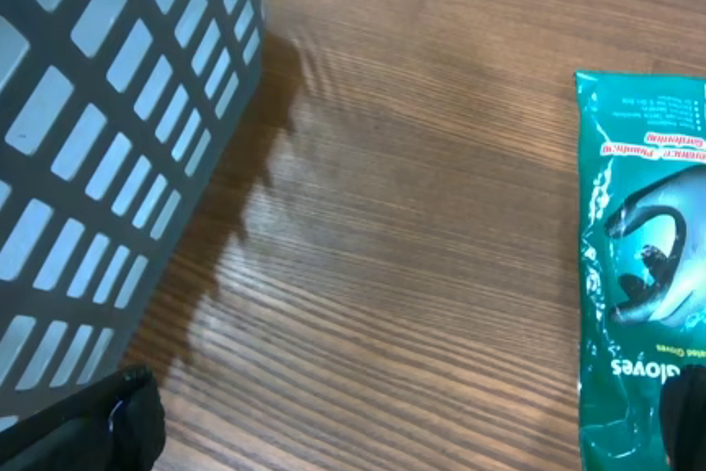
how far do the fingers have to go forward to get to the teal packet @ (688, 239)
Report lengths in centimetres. The approach depth from the fingertips to the teal packet @ (688, 239) is about 19.2 cm.
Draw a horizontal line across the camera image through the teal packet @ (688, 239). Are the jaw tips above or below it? In the camera image, the jaw tips are below the teal packet @ (688, 239).
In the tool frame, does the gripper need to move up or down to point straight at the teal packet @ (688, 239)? For pointing at the teal packet @ (688, 239), the required vertical shift in the gripper's own frame is down.
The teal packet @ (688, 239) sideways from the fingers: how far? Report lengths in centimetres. The left/right displacement of the teal packet @ (688, 239) relative to the tool tip is 15.4 cm to the right.
